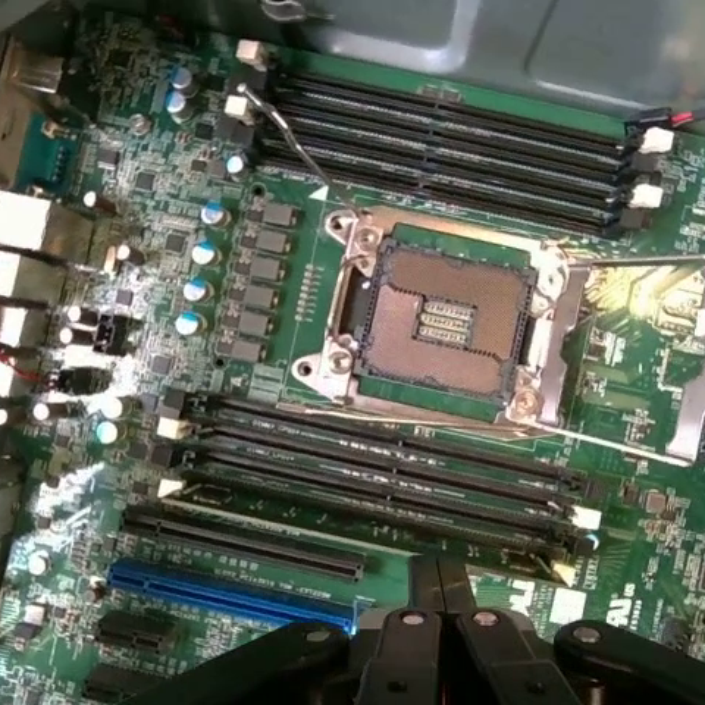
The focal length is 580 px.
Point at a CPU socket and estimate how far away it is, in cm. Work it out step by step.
Location: (431, 325)
Edge pixels: (370, 305), (522, 337)
Size in the image = √((522 - 370)² + (337 - 305)²) = 155 px
Actual size ≈ 5.9 cm
Depth = focal length · actual size / size in the image = 580 · 5.9 / 155 = 22.1 cm
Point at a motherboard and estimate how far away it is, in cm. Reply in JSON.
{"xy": [702, 516], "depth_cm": 21.8}
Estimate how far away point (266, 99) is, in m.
0.209
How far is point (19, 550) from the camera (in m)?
0.219
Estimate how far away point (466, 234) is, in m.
0.221
